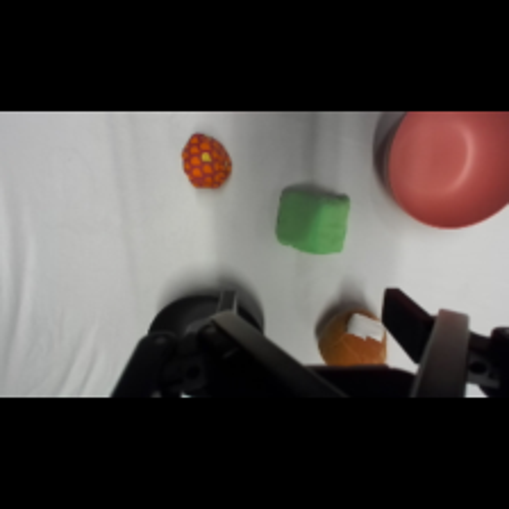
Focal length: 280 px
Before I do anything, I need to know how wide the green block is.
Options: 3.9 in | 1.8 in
3.9 in
